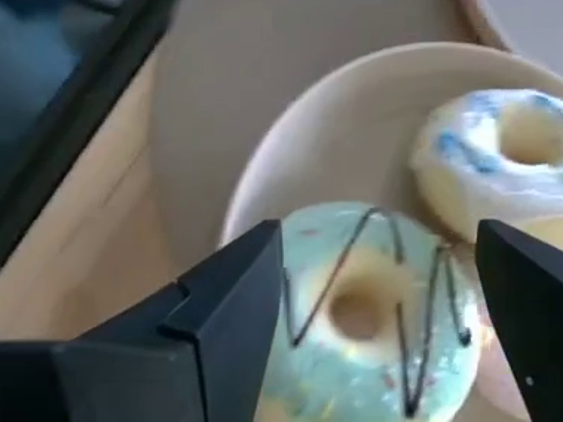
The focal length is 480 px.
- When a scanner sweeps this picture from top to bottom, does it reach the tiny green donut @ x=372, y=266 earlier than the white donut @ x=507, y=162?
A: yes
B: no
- B
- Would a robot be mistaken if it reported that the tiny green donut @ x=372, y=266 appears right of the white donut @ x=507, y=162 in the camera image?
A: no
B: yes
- B
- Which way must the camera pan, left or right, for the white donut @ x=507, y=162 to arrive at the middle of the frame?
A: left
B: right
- B
